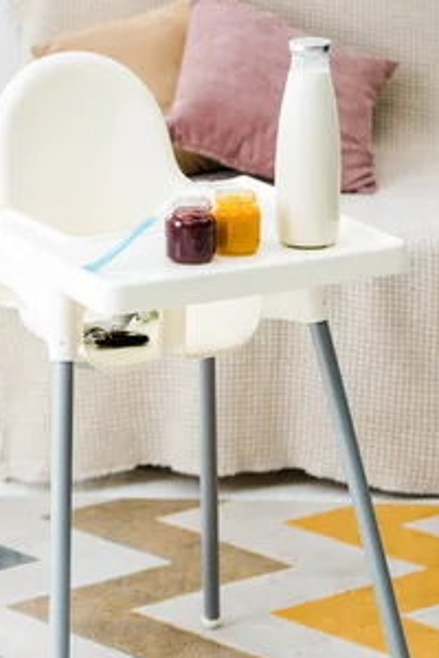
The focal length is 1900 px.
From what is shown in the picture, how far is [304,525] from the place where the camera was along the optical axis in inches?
114

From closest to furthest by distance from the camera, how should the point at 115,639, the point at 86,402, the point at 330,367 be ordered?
the point at 330,367 < the point at 115,639 < the point at 86,402

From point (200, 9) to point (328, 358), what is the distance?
1381 millimetres

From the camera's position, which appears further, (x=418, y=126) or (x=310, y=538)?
(x=418, y=126)

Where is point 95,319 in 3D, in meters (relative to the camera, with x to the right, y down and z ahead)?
(-0.15, -0.01, 2.24)

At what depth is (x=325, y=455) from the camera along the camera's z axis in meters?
3.01

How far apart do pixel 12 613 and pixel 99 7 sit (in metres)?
1.33

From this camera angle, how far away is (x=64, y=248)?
206cm

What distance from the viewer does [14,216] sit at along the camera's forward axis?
2170 millimetres

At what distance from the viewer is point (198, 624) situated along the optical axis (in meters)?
2.57

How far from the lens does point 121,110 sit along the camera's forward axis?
232 cm

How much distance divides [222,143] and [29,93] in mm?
998

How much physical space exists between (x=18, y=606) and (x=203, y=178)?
0.95 meters

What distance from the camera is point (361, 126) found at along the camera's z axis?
3299 millimetres

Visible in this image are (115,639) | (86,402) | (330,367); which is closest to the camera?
(330,367)

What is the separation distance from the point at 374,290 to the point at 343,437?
2.81 ft

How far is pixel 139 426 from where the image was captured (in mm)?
3034

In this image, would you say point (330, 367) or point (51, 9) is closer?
point (330, 367)

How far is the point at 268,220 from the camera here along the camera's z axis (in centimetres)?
217

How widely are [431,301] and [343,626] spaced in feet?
1.99

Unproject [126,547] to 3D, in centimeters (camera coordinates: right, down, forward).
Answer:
(-14, 32, 280)

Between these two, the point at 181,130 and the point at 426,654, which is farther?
the point at 181,130

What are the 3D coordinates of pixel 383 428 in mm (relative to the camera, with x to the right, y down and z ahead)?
(255, 156, 2981)
